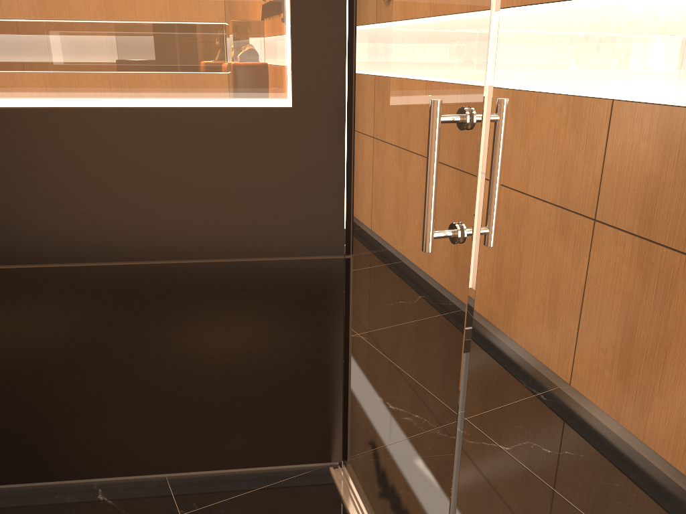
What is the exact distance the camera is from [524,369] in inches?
127

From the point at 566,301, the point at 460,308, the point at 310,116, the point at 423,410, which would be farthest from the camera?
the point at 566,301

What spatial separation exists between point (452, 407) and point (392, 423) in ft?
1.46

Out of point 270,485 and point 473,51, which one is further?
point 270,485

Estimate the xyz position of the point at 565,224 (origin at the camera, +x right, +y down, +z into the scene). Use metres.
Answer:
(1.05, -0.15, 2.81)

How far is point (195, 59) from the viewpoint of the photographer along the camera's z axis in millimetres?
1855

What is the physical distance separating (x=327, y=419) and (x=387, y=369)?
0.65 metres

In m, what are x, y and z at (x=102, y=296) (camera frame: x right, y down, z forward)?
(-0.84, 0.14, 2.06)

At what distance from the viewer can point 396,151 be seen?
5.15ft

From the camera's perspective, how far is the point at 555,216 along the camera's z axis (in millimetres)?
2878

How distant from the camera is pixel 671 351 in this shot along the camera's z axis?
2.28 m

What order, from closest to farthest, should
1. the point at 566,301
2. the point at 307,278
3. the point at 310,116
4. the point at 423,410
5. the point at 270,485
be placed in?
the point at 423,410
the point at 310,116
the point at 307,278
the point at 270,485
the point at 566,301

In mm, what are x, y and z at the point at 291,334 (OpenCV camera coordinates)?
(-189, 288, 2194)

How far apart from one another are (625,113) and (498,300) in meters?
1.36

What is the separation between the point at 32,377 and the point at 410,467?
139cm

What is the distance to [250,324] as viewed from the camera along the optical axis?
7.09 feet

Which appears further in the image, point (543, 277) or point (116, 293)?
point (543, 277)

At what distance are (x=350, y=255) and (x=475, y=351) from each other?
1.66 m

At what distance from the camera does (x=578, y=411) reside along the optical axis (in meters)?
2.86

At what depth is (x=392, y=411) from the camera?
1.78 meters

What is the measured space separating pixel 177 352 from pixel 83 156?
0.75m

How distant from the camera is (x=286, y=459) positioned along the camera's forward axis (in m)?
2.37

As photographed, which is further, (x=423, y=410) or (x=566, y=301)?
(x=566, y=301)
